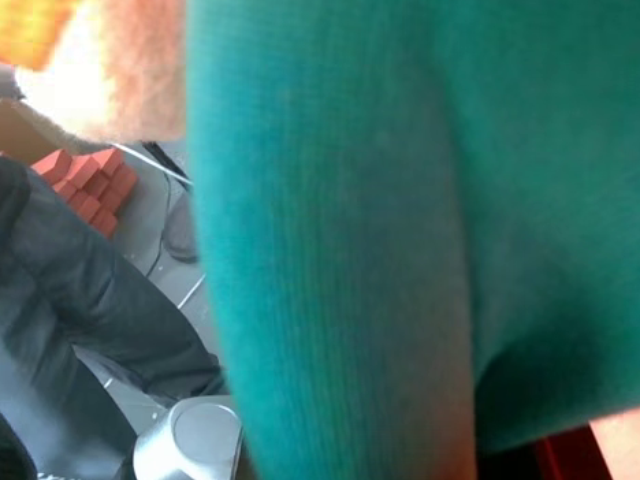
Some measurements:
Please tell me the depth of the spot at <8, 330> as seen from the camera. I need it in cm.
approximately 65.4 centimetres
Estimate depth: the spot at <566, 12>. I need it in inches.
approximately 2.0 inches
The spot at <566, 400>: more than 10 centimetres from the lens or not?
no
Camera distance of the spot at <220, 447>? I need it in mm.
approximately 382 millimetres
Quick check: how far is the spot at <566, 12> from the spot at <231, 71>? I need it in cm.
approximately 3.3 centimetres
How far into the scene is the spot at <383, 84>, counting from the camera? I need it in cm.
approximately 5.1 centimetres
